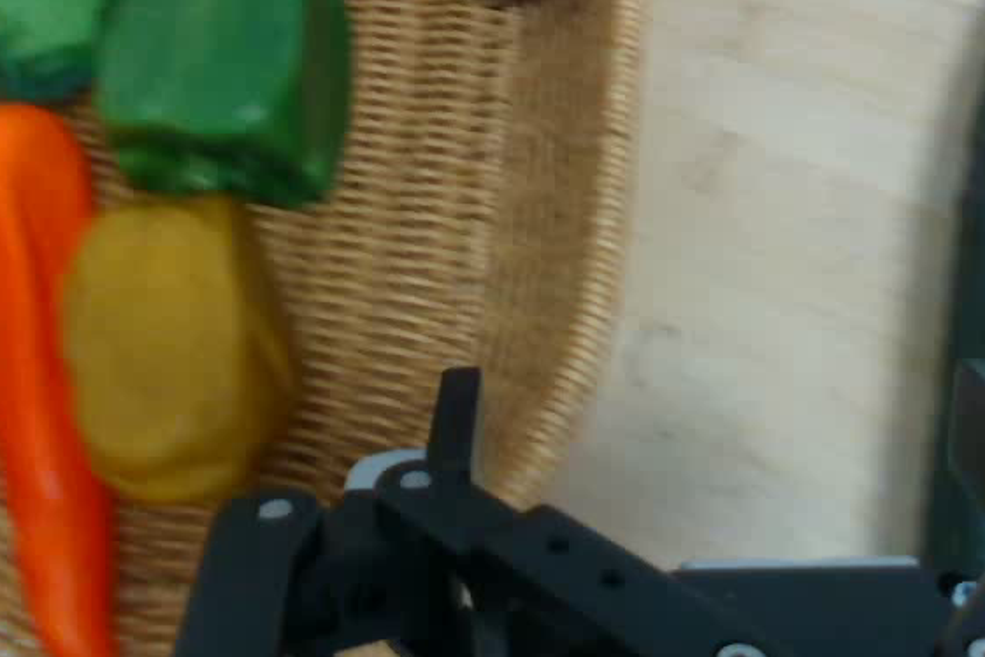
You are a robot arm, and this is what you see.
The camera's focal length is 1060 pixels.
Let me check the distance from the wicker basket at <467, 239> to the orange carrot at <35, 190>. Report lengths in mm. 125
Taking depth into account, what's the distance between the brownish-yellow potato at <179, 357> and the green pepper at <222, 97> (mm)? 71
what is distance of the wicker basket at <467, 239> to the camera
Report lengths in mm. 331
How long is the brownish-yellow potato at <179, 357>, as best you can tell (mm)? 84
